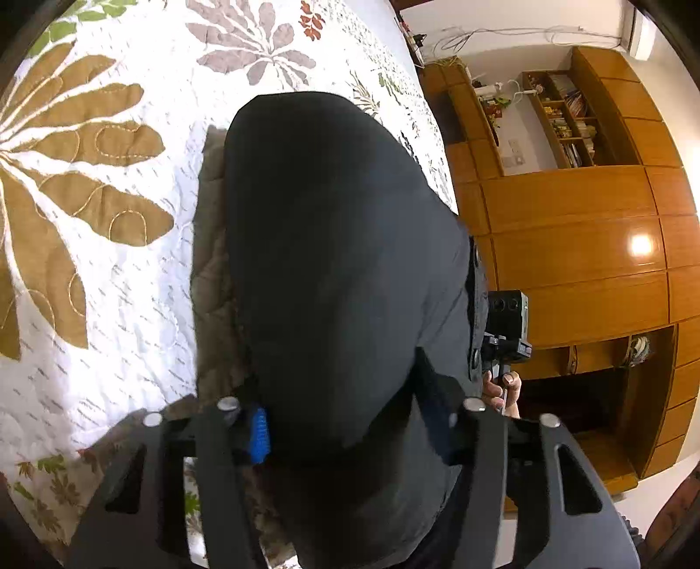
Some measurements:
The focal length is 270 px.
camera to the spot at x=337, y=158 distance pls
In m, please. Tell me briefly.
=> The z-distance from the camera to the spot at x=337, y=158 is 0.091 metres.
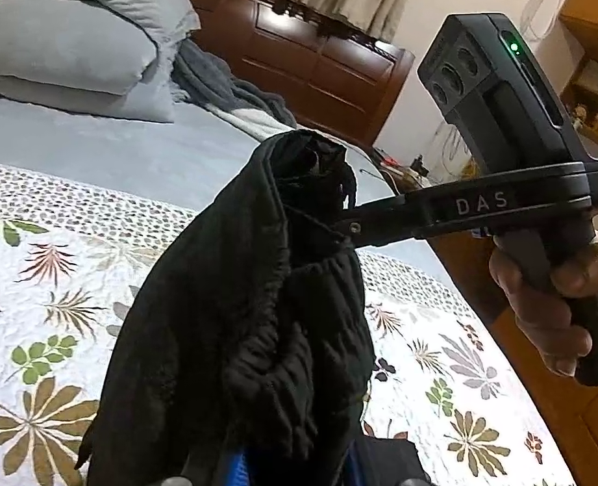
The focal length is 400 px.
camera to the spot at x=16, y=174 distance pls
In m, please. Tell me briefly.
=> The z-distance from the camera to the spot at x=16, y=174 is 0.640 metres.
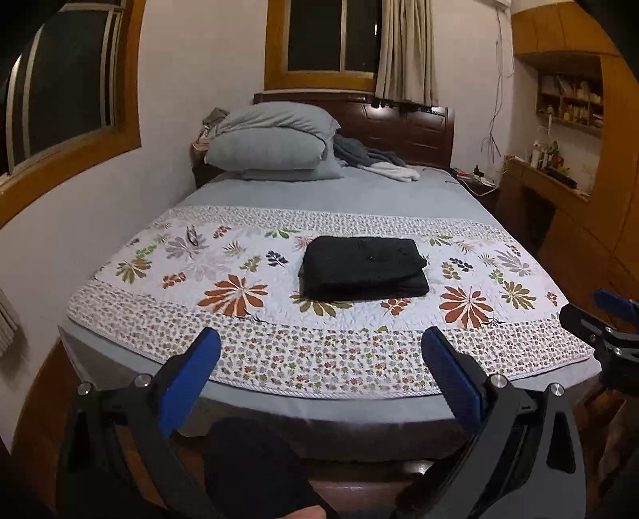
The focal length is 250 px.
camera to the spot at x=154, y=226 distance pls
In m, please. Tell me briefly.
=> The z-distance from the camera to the spot at x=154, y=226 is 0.864 metres.
